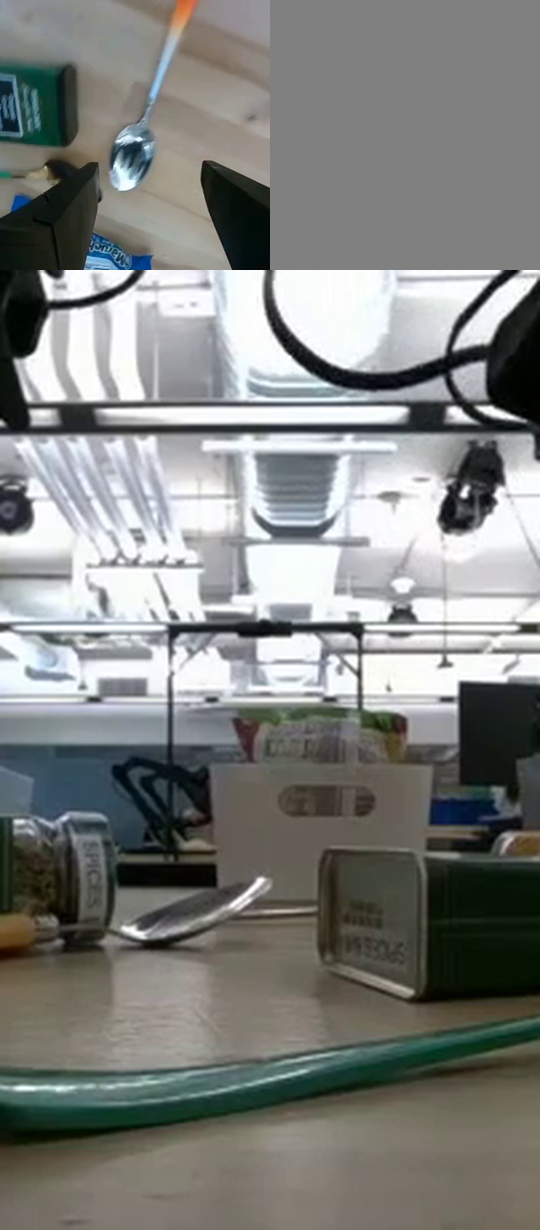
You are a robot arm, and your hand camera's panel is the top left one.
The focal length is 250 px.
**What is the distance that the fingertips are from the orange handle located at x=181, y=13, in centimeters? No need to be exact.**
Something like 11 cm.

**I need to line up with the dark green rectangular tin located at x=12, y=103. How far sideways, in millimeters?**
Roughly 93 mm left.

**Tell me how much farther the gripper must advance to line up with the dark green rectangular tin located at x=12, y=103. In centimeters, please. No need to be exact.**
About 7 cm along the axis.

